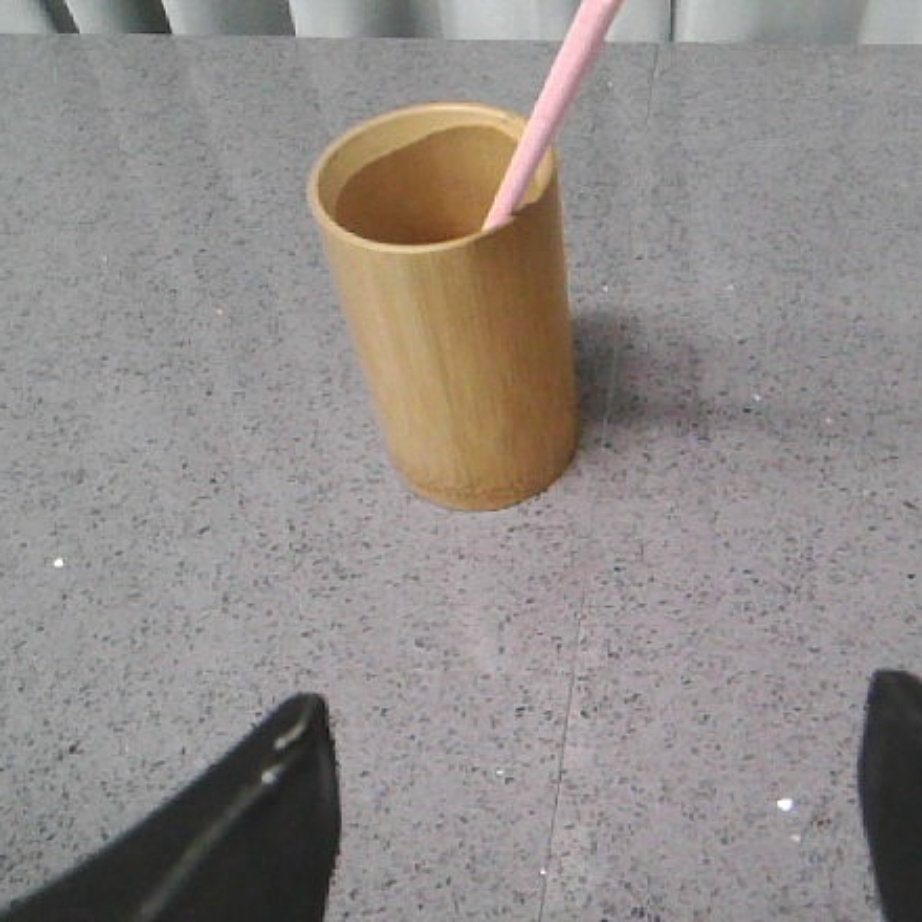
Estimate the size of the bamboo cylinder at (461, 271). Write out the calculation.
Physical size ≈ 14.7 cm
Edge pixels: (409, 106), (531, 494)
Apparent size = √((531 − 409)² + (494 − 106)²) = 407 px
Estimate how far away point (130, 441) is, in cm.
44.0
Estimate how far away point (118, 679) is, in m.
0.36
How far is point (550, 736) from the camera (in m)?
0.34
